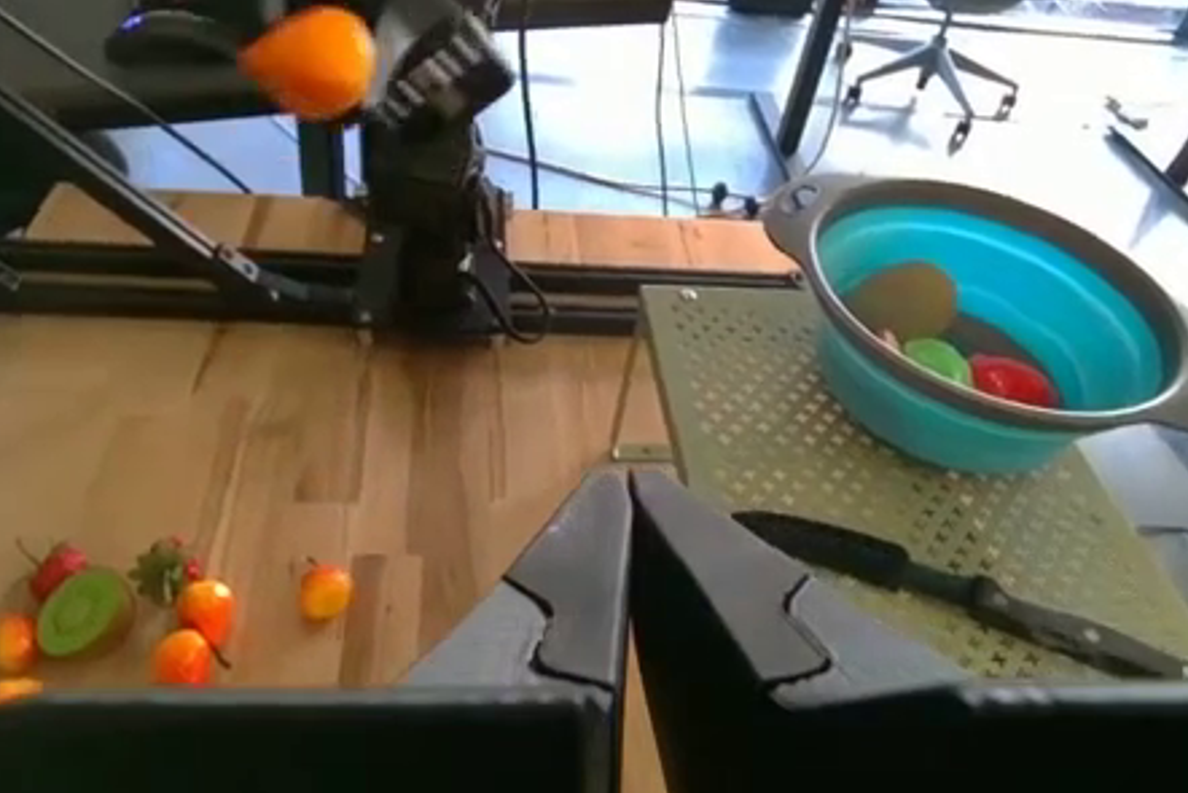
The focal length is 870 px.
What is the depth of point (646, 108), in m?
2.933
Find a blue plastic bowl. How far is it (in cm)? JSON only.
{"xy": [1065, 305], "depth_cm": 49.8}
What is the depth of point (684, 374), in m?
0.492
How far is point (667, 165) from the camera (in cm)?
265.8
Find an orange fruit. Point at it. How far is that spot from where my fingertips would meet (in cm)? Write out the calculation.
Where the fingertips would meet: pixel (639, 497), depth ≈ 10.9 cm
Orange fruit: pixel (307, 63), depth ≈ 23.7 cm
Forward = object depth - fingertip depth = 23.7 - 10.9 = 12.8 cm
Right of the fingertips ≈ -7.8 cm
Down from the fingertips ≈ -9.7 cm
Distance = sqrt(forward^2 + right^2 + down^2) = sqrt(12.8^2 + (-7.8)^2 + (-9.7)^2) = 17.9 cm
